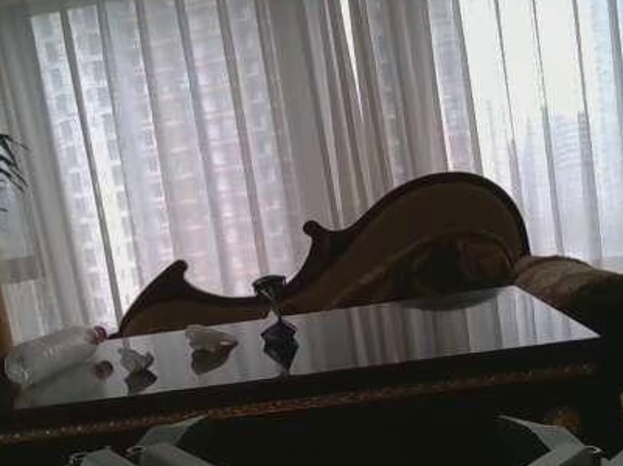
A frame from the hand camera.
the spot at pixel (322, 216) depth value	3.0m
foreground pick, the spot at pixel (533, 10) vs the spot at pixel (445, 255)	The spot at pixel (445, 255)
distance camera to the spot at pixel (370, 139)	3.0m
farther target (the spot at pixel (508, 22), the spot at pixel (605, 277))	The spot at pixel (508, 22)
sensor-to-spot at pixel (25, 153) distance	3.1m
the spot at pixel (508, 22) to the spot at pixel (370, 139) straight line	0.8m
